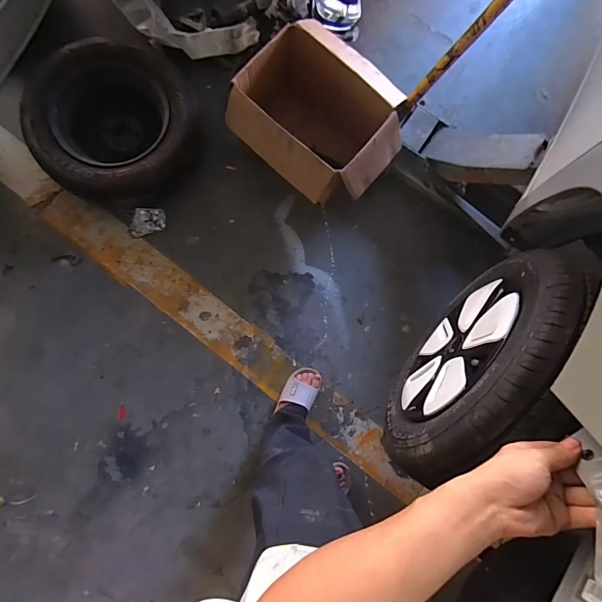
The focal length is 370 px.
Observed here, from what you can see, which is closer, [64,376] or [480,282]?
[480,282]

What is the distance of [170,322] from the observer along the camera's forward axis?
1183 millimetres

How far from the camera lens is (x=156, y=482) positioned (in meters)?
1.142

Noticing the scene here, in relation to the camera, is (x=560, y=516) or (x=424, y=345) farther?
(x=424, y=345)

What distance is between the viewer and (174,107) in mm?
1120

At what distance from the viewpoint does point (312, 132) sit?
1.272 m

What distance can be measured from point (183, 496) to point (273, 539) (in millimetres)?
786

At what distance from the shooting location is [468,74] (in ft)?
4.596

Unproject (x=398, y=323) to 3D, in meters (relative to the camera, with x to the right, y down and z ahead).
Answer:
(0.334, 0.075, 1.272)

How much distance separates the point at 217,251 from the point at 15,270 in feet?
2.049

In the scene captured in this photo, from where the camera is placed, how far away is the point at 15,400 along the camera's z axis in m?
1.107

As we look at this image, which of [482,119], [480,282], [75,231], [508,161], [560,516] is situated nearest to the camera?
[560,516]

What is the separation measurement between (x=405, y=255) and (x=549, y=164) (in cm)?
55.9

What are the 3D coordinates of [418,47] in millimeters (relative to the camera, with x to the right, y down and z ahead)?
(441, -946, 1388)

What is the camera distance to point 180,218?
4.030 feet

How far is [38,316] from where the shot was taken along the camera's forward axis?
1.132 metres

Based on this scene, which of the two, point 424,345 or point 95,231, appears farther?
point 95,231

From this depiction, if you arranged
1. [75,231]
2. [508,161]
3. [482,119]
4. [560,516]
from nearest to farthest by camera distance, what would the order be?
1. [560,516]
2. [508,161]
3. [75,231]
4. [482,119]

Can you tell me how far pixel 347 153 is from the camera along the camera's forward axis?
1.277 meters

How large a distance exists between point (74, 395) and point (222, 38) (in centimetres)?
111.3

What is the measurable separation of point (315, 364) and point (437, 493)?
0.880m

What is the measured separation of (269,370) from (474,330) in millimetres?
670

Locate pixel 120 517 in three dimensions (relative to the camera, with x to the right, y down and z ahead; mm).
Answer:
(-545, 657, 1125)
